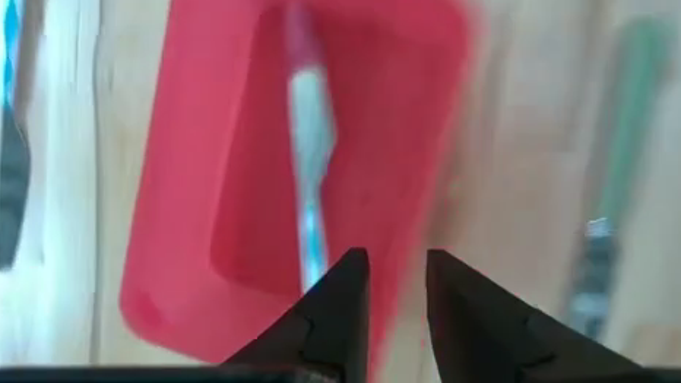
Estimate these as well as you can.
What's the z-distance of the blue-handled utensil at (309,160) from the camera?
24.3cm

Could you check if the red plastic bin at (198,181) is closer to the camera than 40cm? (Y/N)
Y

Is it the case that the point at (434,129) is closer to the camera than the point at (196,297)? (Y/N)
Y

